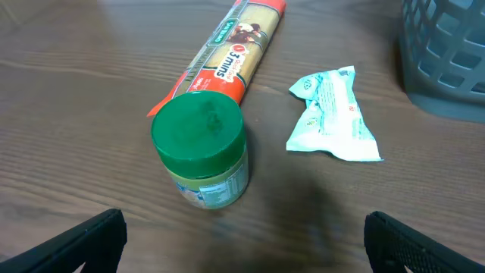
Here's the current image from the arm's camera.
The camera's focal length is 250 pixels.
how far till the fingertips are even with the green-lidded jar
Tell me briefly.

Approximately 6.9 centimetres.

Should the end effector go left or right so it's aligned with the green-lidded jar? Tell me briefly.

For the green-lidded jar, it's left.

Do I correct left or right to get aligned with the light blue packet? Tell me briefly.

The light blue packet? right.

At what distance from the camera does the light blue packet appear? Tell me briefly.

Depth: 22.6 centimetres.

